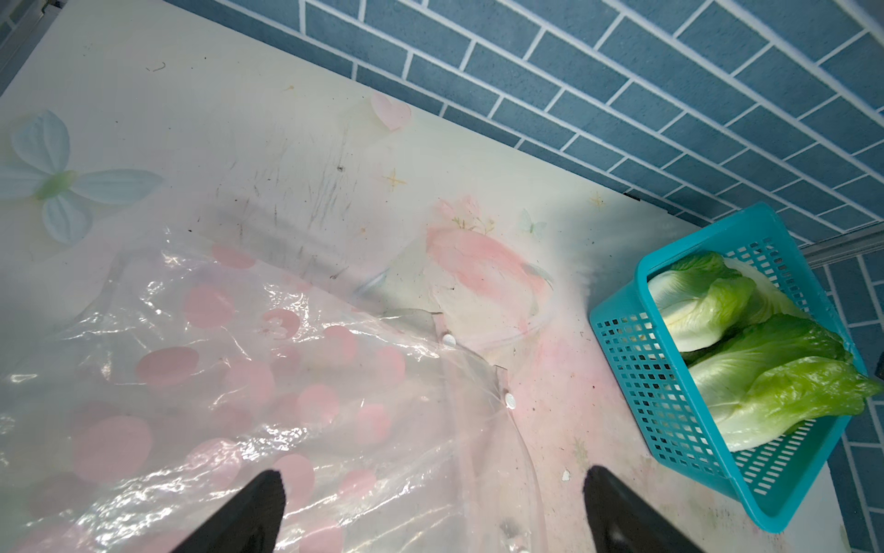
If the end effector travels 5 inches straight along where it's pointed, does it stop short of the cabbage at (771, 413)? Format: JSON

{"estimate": true}

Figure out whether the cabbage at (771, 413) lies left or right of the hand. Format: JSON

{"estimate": "right"}

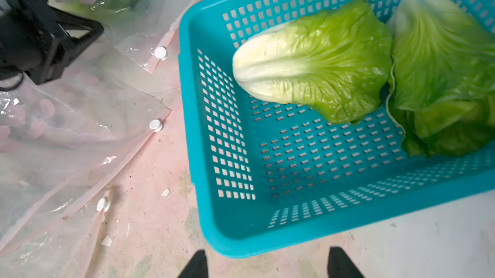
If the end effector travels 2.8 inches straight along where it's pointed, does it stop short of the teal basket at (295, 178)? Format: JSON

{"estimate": true}

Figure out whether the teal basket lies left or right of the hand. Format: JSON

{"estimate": "right"}

